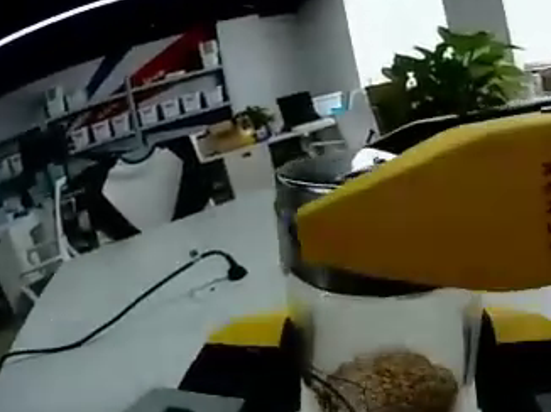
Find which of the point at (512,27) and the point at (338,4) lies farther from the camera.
the point at (338,4)
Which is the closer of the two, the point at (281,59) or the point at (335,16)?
the point at (335,16)
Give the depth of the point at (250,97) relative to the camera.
about 5.14 metres
